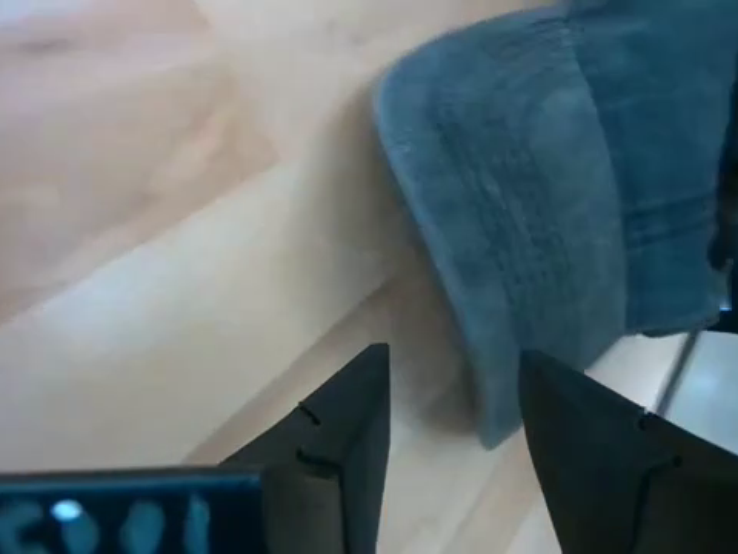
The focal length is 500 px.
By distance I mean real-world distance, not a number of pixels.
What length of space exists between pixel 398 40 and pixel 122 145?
3.55 inches

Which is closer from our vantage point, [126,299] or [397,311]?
[126,299]

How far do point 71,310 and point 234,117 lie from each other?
0.06 meters

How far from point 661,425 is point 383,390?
0.04m

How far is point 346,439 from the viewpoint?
0.07 meters

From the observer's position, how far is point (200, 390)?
4.59 inches

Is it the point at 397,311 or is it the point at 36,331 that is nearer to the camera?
the point at 36,331

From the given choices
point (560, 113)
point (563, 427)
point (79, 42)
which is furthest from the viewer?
point (560, 113)

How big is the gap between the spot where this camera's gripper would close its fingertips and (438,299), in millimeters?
62

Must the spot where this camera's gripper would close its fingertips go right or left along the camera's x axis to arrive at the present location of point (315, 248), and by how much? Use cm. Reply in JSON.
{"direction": "left", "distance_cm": 3.5}

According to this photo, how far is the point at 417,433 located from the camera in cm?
16.2

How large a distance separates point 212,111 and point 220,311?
0.151 feet

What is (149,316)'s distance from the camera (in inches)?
4.32

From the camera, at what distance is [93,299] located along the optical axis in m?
0.10

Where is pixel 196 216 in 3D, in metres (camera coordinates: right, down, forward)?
(-0.038, -0.014, 0.116)

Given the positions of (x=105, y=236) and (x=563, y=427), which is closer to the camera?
(x=563, y=427)

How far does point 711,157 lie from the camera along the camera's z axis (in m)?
0.16

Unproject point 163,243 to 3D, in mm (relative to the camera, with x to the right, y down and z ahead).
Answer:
(-44, -7, 111)

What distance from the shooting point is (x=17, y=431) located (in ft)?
0.31

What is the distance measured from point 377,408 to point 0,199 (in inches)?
2.99

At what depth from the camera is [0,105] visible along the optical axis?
94 millimetres

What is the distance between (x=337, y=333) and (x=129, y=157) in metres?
0.07

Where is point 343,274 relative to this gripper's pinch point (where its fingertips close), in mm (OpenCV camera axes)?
(-27, -21, 34)

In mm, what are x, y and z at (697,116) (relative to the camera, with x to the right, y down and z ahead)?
(109, -53, 155)

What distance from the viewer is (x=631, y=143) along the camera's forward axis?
15.8 centimetres

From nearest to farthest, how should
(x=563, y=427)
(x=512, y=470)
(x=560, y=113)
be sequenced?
(x=563, y=427) → (x=560, y=113) → (x=512, y=470)

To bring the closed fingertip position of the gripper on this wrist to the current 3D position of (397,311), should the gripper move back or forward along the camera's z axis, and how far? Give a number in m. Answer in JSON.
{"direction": "forward", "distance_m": 0.048}
